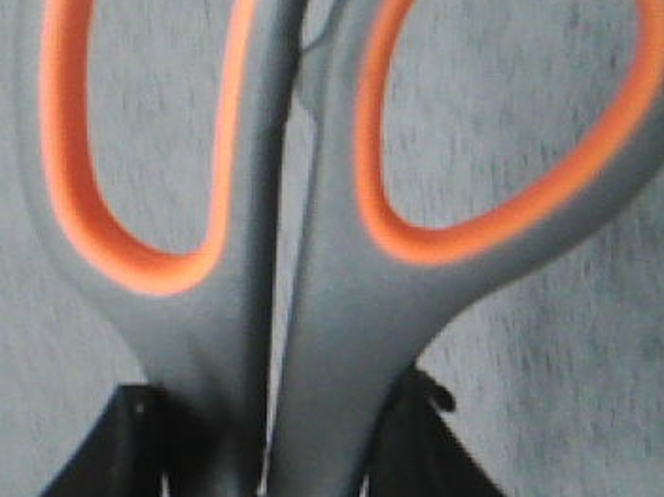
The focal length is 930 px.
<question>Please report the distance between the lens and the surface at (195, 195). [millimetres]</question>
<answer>433 mm.</answer>
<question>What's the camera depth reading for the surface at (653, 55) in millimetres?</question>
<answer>104 mm.</answer>
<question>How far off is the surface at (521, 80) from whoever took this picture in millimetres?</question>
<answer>326 mm.</answer>
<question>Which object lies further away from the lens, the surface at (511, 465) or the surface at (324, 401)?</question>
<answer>The surface at (511, 465).</answer>
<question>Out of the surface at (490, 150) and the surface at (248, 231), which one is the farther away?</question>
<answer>The surface at (490, 150).</answer>
